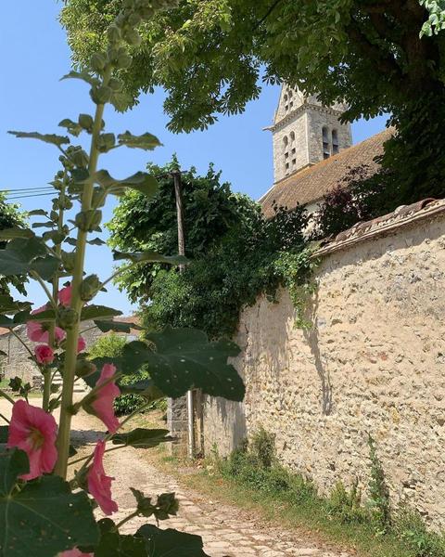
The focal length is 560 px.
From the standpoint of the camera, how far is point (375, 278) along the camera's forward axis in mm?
5605

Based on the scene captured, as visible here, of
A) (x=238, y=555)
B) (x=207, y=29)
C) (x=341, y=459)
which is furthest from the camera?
(x=207, y=29)

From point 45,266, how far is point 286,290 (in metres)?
6.42

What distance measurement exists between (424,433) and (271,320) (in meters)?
3.13

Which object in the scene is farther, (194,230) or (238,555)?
(194,230)

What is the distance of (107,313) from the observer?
44.2 inches

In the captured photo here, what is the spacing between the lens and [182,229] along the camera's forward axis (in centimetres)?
1166

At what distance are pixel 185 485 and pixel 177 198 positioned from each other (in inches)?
237

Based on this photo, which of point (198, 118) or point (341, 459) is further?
point (198, 118)

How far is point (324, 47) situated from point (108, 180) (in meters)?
5.73

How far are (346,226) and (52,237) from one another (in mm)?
8071

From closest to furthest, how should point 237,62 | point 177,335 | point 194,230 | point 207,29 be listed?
point 177,335
point 207,29
point 237,62
point 194,230

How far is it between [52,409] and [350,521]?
525cm

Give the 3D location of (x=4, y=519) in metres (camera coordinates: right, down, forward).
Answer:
(-0.28, 0.31, 0.71)

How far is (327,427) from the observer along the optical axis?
6328 mm

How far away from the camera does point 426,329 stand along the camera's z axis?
4.91m

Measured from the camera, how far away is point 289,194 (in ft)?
81.0

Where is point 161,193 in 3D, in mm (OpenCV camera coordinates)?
(-1409, -1969, 12984)

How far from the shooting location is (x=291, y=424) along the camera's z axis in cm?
715

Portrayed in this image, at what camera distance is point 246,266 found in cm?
803

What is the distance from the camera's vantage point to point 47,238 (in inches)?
43.4

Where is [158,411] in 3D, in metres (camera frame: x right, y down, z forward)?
(-1.65, 3.46, 14.55)

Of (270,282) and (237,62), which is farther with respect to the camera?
(237,62)
